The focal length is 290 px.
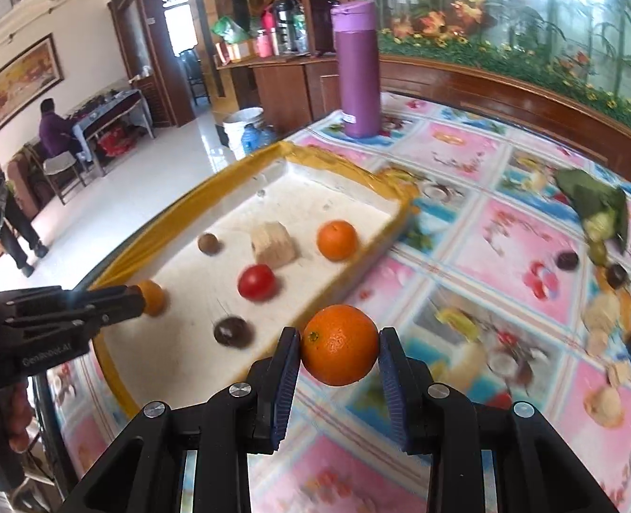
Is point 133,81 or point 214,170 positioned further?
point 133,81

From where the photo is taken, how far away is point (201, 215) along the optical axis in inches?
11.92

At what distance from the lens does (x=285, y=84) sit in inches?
53.08

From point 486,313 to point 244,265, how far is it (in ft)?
0.71

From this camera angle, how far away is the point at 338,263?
0.25 m

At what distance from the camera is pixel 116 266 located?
0.24 metres

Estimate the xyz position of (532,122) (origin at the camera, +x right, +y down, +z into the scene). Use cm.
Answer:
(82.7, -53.0, 80.2)

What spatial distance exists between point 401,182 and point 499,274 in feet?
0.53

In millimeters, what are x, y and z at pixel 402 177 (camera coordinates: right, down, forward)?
(105, -96, 334)

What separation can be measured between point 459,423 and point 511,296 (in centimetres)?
19.6

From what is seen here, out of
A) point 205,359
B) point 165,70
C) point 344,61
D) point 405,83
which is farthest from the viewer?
point 165,70

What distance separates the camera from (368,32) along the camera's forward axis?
0.998 feet

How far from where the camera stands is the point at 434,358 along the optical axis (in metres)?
0.18

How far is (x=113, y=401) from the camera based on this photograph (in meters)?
0.18

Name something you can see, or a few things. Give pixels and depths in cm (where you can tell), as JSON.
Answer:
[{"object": "green leaf wrap", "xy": [598, 209]}, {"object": "orange", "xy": [339, 344], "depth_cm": 10.8}, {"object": "tray", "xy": [376, 252], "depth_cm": 23.1}]

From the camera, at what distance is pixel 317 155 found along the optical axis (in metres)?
0.31

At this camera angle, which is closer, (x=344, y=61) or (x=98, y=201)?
(x=344, y=61)

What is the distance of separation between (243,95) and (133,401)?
216.0 cm
